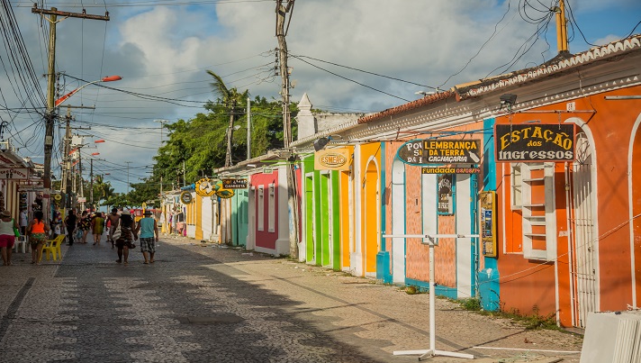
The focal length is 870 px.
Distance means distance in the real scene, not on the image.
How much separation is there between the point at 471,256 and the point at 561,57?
3691mm

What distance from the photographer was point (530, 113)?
11.8 metres

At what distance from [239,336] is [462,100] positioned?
6074 mm

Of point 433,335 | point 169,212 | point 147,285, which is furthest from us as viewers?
point 169,212

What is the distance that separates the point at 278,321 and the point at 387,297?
401 centimetres

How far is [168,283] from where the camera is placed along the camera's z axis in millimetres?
17992

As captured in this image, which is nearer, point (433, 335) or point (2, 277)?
point (433, 335)

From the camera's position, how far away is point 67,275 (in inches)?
799

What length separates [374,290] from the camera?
16.9m

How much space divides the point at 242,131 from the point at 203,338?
5126cm

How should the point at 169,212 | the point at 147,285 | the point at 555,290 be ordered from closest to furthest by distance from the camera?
the point at 555,290
the point at 147,285
the point at 169,212

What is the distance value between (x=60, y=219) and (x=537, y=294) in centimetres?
3570

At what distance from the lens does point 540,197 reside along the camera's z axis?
490 inches

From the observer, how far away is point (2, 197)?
30103 mm

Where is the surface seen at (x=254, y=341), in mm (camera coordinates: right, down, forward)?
(-766, 1855, 10078)

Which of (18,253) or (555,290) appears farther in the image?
(18,253)

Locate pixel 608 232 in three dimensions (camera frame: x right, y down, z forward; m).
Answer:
(3.50, 0.62, 10.63)

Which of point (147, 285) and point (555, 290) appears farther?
point (147, 285)

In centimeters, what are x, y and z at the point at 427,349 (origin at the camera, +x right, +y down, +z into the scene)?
(115, 181, 938)

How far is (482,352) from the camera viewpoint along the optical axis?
9.50 meters

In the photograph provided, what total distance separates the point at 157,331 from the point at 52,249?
54.3 ft

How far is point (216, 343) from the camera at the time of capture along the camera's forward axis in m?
9.92

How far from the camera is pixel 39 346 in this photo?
9641 mm
